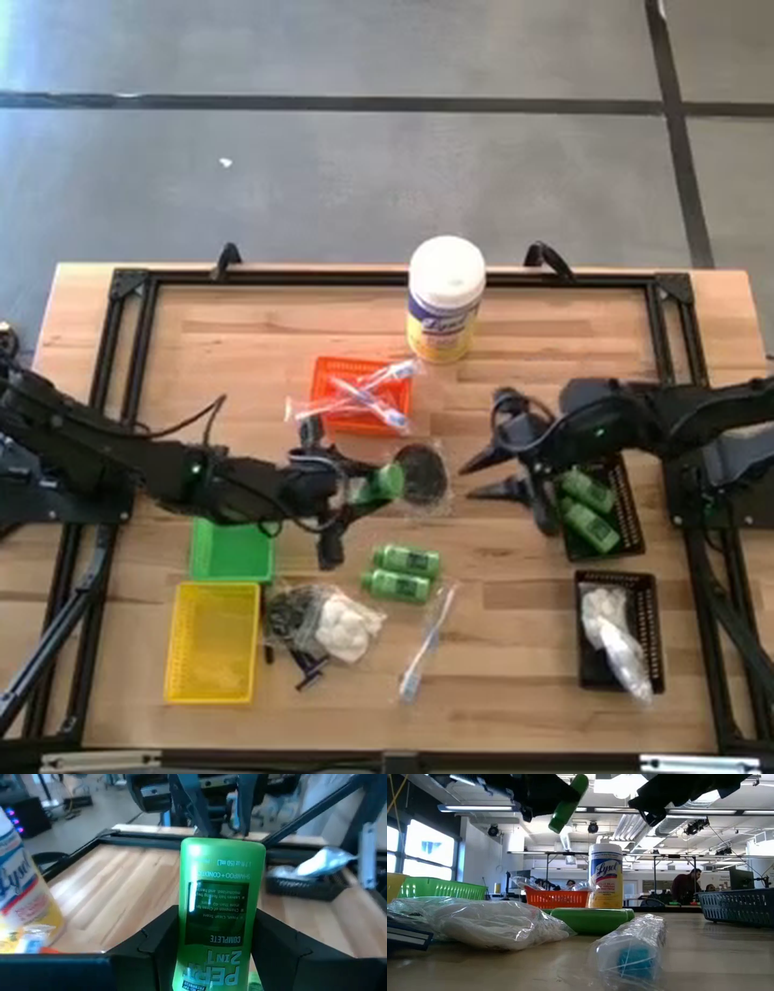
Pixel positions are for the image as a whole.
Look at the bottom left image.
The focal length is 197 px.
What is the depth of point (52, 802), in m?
3.605
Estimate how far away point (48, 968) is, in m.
0.034
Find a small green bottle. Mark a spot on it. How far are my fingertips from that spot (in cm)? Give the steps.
Where the fingertips would meet: pixel (213, 918), depth ≈ 11.0 cm
Small green bottle: pixel (220, 906), depth ≈ 8.5 cm
Forward = object depth - fingertip depth = 8.5 - 11.0 = -2.5 cm
Right of the fingertips ≈ 0.1 cm
Down from the fingertips ≈ -0.9 cm
Distance = sqrt(forward^2 + right^2 + down^2) = sqrt((-2.5)^2 + 0.1^2 + (-0.9)^2) = 2.7 cm
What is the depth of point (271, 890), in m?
0.412
